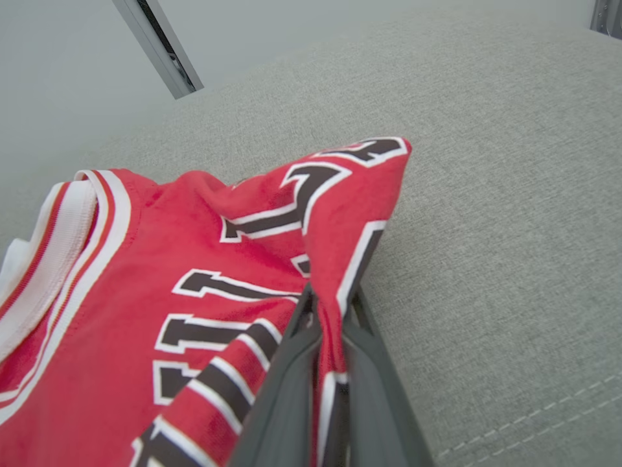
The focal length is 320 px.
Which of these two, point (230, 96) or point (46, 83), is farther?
point (46, 83)

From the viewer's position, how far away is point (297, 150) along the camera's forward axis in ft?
0.725

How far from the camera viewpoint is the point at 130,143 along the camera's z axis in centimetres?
32.2

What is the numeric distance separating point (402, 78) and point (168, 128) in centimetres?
22.6

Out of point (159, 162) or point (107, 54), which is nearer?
point (159, 162)

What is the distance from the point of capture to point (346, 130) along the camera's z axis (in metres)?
0.220

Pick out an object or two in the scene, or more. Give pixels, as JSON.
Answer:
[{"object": "fabric", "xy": [172, 279]}]

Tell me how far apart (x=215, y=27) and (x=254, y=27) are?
0.237 ft

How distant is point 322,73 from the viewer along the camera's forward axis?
1.002 feet

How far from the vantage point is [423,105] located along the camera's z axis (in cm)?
21.3

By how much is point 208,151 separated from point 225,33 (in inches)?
18.99

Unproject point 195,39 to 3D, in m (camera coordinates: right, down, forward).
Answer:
(-0.218, -0.369, 0.609)

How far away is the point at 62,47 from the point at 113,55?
81 millimetres

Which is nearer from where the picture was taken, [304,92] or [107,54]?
[304,92]

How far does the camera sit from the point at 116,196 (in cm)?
17.0

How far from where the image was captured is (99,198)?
6.75 inches

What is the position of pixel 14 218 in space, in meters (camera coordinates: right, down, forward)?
(-0.264, -0.014, 0.289)

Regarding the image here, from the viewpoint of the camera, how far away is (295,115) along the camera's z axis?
0.847 ft
